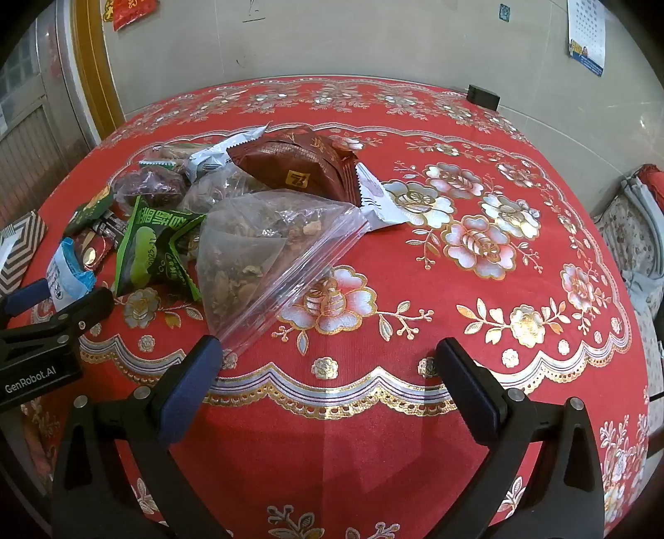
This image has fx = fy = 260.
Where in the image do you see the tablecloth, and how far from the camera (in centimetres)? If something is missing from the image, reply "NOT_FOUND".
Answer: (498, 248), 15 cm
